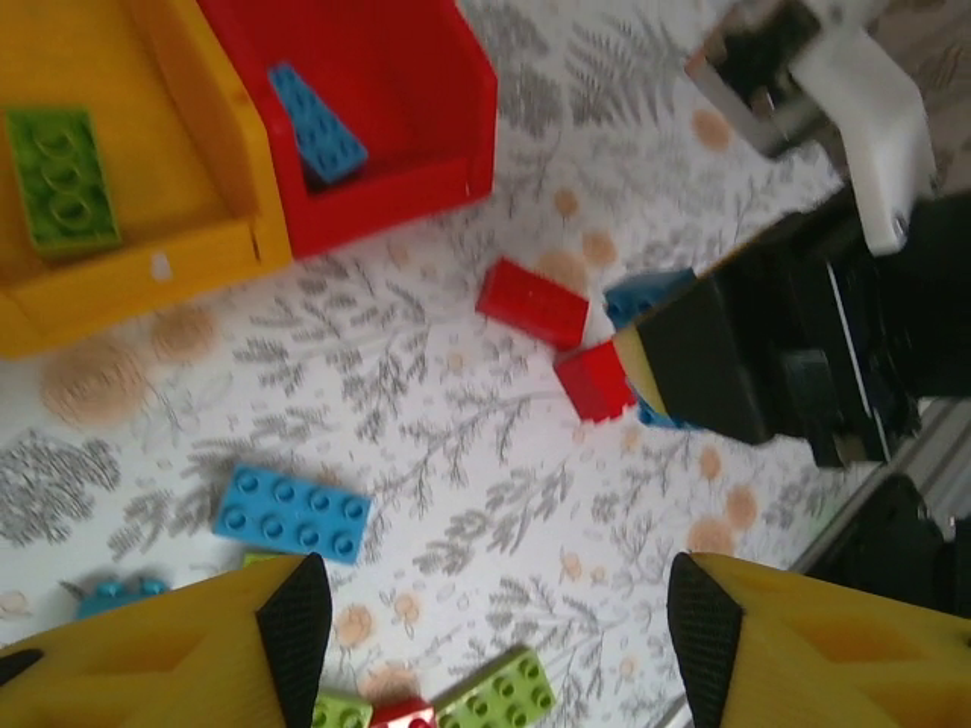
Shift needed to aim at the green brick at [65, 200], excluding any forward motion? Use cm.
left 18.4 and up 2.6
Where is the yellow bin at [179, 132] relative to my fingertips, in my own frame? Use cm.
left 16.1, up 4.8 and forward 24.9
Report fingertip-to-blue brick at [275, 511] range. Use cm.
19.6
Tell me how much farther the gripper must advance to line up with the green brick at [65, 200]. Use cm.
18.5
